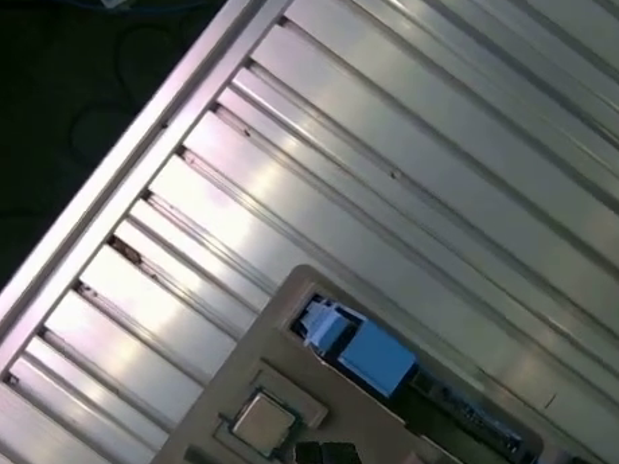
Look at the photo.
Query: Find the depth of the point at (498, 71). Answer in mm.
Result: 402 millimeters
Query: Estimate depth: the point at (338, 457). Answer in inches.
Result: 5.7 inches
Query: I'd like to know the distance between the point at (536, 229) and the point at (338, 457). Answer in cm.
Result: 29.9 centimeters
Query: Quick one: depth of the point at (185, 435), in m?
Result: 0.351 meters
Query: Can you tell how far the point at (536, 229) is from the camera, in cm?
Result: 39.2 centimeters
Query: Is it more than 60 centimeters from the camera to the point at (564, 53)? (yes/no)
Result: no
